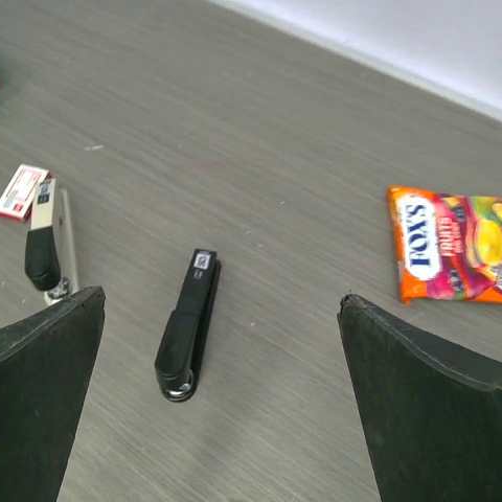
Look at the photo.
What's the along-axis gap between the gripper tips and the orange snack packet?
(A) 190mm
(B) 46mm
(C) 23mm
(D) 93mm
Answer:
A
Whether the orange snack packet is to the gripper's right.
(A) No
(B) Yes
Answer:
B
